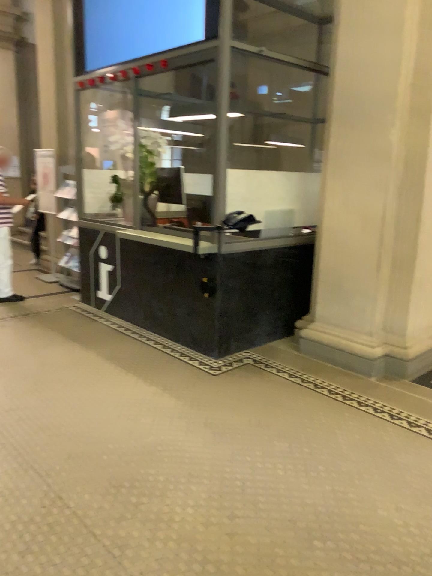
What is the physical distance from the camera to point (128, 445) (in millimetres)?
2719

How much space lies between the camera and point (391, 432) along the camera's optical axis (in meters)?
2.93

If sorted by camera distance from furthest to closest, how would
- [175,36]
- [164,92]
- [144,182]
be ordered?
[144,182]
[164,92]
[175,36]

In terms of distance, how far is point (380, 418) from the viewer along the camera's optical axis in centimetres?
309

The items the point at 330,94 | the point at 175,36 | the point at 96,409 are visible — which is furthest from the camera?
the point at 175,36

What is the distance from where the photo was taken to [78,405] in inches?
125

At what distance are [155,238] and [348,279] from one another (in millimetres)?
1665

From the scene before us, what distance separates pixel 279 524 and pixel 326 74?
3300mm

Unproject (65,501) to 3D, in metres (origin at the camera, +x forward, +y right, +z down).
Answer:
(2.25, -0.71, 1.02)

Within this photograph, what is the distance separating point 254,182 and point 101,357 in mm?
1969

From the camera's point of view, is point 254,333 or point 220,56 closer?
point 220,56

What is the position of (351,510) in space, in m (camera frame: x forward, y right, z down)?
(2.24, 0.63, 1.06)

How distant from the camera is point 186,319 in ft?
14.0

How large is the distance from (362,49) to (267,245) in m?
1.68

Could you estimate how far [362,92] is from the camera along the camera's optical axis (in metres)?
3.58

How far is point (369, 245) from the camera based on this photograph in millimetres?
3709

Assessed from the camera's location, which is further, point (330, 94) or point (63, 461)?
point (330, 94)

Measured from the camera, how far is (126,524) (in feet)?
6.92

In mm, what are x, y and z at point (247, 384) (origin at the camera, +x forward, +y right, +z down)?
(3598, 231, 743)

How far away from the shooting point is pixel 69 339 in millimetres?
4383

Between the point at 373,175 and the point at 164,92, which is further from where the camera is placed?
the point at 164,92

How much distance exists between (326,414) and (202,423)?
0.83 metres

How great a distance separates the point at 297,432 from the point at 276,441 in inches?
6.8
